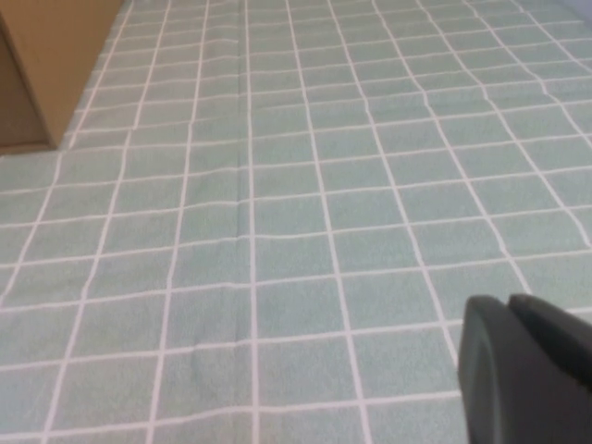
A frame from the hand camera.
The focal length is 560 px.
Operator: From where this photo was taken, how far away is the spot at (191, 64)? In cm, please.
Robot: 54.7 centimetres
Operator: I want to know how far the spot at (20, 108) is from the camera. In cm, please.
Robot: 41.8 centimetres
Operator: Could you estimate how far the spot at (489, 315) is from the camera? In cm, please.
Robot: 10.0 centimetres
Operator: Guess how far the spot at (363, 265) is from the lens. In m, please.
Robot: 0.319 metres
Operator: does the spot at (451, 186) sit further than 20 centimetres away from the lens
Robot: yes
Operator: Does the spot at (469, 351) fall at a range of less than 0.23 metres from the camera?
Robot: yes
